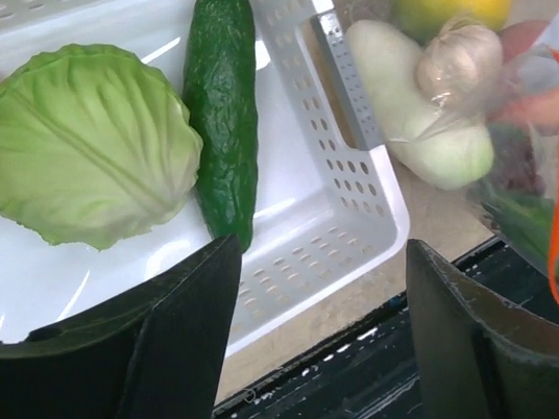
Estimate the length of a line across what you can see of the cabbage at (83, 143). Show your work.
Real size ~ 9.2 cm
Edge pixels: (42, 53), (127, 237)
Size in pixels = sqrt((127 - 42)**2 + (237 - 53)**2) = 203 px
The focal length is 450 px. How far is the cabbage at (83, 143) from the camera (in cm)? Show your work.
Distance from the camera = focal length * real size / size in pixels = 450 * 9.2 / 203 = 20.4 cm
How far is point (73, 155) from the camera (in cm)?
18.9
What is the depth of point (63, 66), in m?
0.20
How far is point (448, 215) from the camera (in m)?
0.39
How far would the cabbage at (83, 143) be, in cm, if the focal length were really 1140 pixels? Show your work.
Distance from the camera = focal length * real size / size in pixels = 1140 * 9.2 / 203 = 51.7 cm
